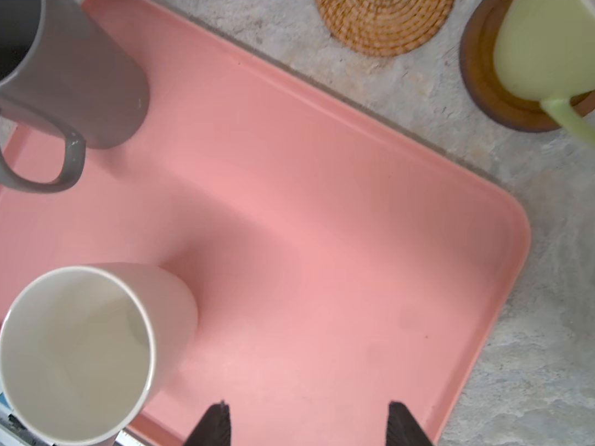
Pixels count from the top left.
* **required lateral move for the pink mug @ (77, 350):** left
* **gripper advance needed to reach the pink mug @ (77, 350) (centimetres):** 10.9
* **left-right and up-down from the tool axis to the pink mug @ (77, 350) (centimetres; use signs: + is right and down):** -13.5, 8.6
